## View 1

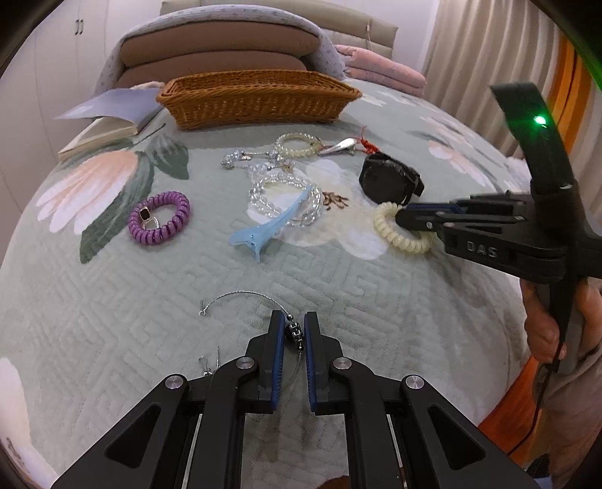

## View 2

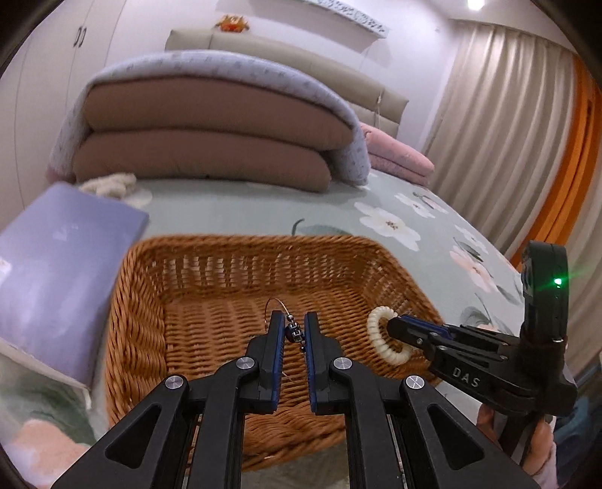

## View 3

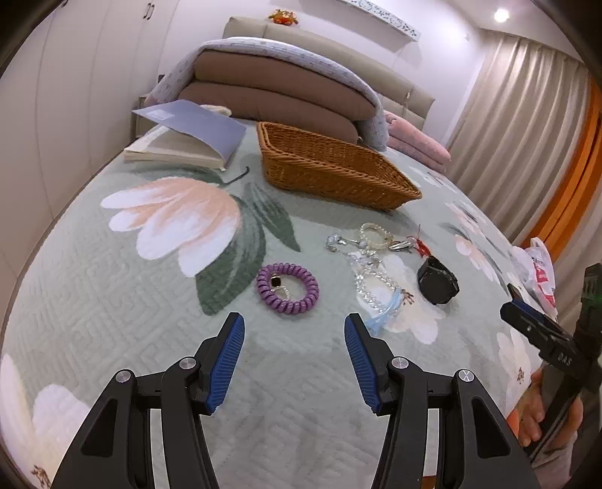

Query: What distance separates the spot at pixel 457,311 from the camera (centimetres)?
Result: 26.1 centimeters
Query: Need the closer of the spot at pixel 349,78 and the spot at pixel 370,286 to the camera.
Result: the spot at pixel 370,286
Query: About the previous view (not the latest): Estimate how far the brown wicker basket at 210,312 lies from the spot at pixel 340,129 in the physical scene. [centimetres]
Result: 51.9 centimeters
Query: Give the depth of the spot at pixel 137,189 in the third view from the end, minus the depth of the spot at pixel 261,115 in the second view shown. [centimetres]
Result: -24.3 centimeters
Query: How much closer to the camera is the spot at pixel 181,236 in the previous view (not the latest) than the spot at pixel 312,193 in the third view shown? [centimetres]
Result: 14.8 centimeters
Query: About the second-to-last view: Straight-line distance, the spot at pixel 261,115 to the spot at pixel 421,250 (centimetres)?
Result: 47.2 centimeters
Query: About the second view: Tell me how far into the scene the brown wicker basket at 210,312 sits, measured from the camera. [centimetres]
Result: 20.6 centimeters
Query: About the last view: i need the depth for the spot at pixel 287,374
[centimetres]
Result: 14.5 centimeters
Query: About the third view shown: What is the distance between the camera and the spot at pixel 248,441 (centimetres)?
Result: 10.4 centimeters
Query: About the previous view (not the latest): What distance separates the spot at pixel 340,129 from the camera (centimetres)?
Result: 51.1 centimeters
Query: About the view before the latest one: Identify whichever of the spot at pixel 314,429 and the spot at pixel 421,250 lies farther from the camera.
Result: the spot at pixel 421,250
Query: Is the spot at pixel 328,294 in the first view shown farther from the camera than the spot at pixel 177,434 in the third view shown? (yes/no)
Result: yes
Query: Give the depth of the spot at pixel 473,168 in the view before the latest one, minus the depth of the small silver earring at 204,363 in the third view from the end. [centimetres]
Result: 130.8 centimeters
